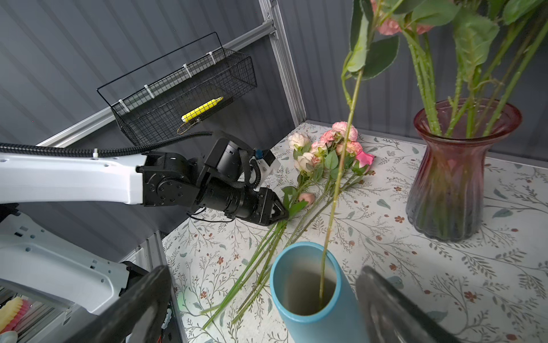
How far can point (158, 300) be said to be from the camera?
84mm

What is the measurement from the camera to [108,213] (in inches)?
23.52

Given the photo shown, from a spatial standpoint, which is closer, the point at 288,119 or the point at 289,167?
the point at 289,167

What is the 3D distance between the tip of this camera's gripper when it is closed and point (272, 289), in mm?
120

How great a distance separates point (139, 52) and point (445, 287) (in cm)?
83.3

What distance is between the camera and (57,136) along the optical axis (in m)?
0.483

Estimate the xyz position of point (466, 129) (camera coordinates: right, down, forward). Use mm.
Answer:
(255, -45, 243)

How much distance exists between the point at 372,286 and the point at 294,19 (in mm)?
781

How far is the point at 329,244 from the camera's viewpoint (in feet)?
1.395

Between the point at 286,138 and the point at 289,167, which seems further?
the point at 286,138

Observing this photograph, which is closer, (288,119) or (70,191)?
(70,191)

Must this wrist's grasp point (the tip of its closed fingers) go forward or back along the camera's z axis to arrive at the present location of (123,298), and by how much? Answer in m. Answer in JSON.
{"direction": "back", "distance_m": 0.026}

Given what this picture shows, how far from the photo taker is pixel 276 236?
47.8 cm

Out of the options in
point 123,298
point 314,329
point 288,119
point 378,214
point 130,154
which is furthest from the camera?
point 288,119

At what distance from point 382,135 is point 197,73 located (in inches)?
24.33

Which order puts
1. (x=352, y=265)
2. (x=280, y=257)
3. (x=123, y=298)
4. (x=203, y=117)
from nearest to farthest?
(x=123, y=298), (x=280, y=257), (x=352, y=265), (x=203, y=117)

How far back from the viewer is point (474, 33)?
181mm

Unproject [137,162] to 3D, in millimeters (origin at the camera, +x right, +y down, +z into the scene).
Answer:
(-176, -7, 264)

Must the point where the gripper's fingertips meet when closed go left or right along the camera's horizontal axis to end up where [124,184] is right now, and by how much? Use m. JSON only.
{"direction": "left", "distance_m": 0.185}

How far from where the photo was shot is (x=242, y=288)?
0.429 m

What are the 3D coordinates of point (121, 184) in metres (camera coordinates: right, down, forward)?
(-0.188, 0.019, 0.251)

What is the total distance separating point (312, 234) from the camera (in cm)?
45.6

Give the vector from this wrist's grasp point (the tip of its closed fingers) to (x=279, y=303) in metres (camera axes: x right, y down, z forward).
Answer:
(0.013, 0.069, 0.087)

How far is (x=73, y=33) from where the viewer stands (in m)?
0.461

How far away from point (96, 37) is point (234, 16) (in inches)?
15.89

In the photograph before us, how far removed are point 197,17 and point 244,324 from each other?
771mm

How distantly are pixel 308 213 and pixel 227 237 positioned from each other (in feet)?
0.781
